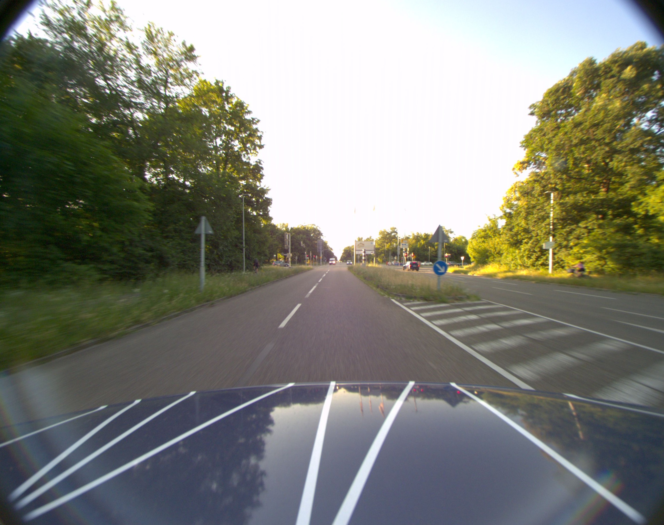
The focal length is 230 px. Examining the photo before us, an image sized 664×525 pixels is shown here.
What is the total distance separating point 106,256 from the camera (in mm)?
11347

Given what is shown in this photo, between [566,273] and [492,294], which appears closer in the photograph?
[492,294]

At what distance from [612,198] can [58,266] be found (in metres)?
38.8

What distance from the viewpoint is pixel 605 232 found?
20561 mm

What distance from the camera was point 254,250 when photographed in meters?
29.6

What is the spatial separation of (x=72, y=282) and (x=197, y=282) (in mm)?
4116

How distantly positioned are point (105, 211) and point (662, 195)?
114 ft

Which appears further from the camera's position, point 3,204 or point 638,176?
point 638,176

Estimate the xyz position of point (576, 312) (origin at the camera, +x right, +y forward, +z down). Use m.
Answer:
(8.15, 7.81, 1.58)

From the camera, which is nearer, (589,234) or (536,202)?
(589,234)

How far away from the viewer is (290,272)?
84.9 feet

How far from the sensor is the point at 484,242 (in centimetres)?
4329

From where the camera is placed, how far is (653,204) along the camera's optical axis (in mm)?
18087

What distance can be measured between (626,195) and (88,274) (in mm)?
38178

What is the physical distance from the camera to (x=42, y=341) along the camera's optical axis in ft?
13.1

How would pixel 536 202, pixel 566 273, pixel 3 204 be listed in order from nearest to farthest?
pixel 3 204 → pixel 566 273 → pixel 536 202

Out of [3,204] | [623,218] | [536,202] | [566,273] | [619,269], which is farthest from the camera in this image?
[536,202]

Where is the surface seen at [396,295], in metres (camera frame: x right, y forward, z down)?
(2.71, 9.96, 1.30)

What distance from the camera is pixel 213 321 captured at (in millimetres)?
6873

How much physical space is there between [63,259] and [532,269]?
3616 centimetres

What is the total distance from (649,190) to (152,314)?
34.5m

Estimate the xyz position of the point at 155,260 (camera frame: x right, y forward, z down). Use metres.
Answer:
(-9.64, 12.63, -0.24)

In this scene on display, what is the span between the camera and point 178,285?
27.0ft
